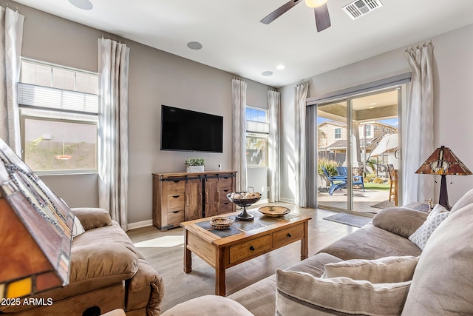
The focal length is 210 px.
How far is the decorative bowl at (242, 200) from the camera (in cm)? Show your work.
Endpoints: (227, 196), (261, 196)
Real size ≈ 33.2 cm
Size in pixels = 261 - 227 = 34 px
Distance from the camera = focal length * real size / size in pixels = 210 * 33.2 / 34 = 205.1 cm
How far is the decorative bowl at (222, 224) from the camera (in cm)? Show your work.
Endpoints: (209, 221), (233, 221)
Real size ≈ 21.1 cm
Size in pixels = 233 - 209 = 24 px
Distance from the camera = focal length * real size / size in pixels = 210 * 21.1 / 24 = 184.6 cm
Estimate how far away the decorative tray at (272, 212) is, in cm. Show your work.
Endpoints: (258, 211), (290, 211)
Real size ≈ 33.9 cm
Size in pixels = 290 - 258 = 32 px
Distance from the camera = focal length * real size / size in pixels = 210 * 33.9 / 32 = 222.5 cm
